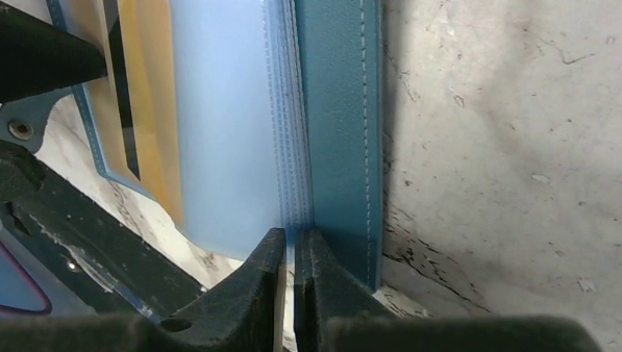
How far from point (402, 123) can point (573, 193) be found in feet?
0.139

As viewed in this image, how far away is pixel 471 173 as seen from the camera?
0.362 ft

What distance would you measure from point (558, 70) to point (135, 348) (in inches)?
3.57

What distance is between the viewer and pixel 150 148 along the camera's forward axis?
17.1cm

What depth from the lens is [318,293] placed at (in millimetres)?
90

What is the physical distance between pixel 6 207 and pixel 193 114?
31.5cm

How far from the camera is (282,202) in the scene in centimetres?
14.1

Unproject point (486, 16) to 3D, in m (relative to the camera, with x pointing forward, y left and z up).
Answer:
(0.094, -0.036, 0.033)

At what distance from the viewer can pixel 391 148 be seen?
12.1cm

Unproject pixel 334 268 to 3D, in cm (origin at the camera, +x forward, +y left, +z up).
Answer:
(10.6, -0.6, -2.2)

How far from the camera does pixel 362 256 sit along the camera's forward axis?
0.456ft

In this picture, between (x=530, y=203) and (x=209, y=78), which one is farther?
(x=209, y=78)

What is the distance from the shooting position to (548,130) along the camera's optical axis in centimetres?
9.5

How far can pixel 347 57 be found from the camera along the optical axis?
0.110m

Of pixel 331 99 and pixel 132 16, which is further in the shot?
pixel 132 16

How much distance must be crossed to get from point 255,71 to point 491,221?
7.2 centimetres

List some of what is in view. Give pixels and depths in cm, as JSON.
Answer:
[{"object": "marble table", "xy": [546, 85], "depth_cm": 9.2}]
